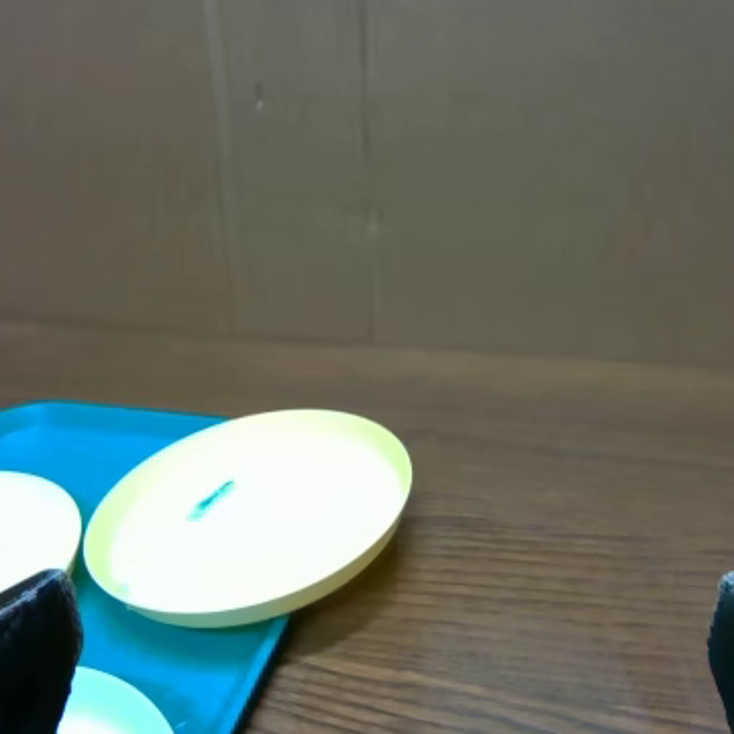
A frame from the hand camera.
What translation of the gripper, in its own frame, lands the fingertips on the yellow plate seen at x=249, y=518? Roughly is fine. Left 9 centimetres; down 18 centimetres; forward 25 centimetres.
